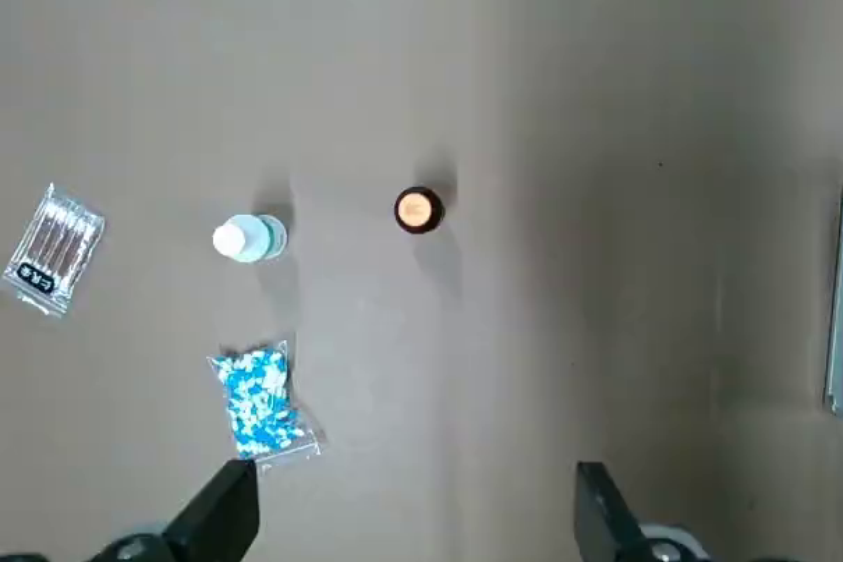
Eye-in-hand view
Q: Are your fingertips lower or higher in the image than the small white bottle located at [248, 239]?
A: In the image, the fingertips appear lower than the small white bottle located at [248, 239].
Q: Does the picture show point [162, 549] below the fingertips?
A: Yes.
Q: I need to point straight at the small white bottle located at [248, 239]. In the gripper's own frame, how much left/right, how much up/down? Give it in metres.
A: It's 0.182 m to the left and 0.058 m up in the gripper's frame.
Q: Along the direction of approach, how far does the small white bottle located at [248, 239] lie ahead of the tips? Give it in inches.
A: About 13.8 in along the axis.
